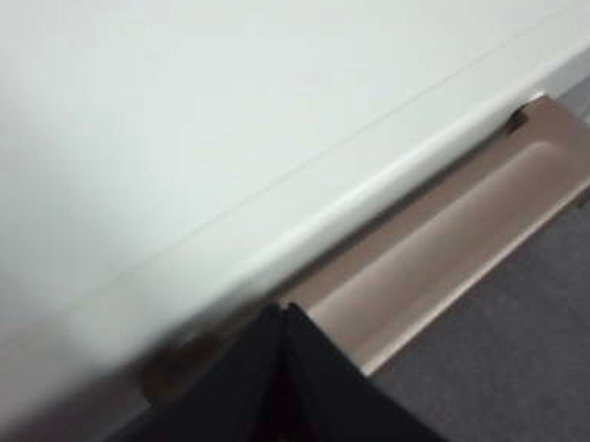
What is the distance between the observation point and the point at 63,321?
0.124 meters

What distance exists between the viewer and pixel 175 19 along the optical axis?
0.169m

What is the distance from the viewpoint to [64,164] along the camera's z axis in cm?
14.1

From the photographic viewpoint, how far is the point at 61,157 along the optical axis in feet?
0.464

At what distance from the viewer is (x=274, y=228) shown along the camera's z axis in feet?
0.464

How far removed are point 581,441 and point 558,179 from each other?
22.0 centimetres

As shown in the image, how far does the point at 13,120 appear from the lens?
0.474ft

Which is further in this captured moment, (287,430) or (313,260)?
(313,260)

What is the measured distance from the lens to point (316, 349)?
0.361ft

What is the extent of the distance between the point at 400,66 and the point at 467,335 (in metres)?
0.232

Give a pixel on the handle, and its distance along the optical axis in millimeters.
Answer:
(472, 221), 168 millimeters

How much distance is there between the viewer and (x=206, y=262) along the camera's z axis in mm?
134

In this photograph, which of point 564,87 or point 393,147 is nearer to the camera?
point 393,147

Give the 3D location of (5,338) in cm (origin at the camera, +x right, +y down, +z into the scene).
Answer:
(-4.9, 2.0, 12.0)

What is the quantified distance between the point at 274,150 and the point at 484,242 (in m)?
0.054

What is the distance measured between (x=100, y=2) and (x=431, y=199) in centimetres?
9.3

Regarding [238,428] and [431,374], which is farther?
[431,374]

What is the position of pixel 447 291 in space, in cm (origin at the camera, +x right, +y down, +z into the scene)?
(3.3, 1.5, 15.6)
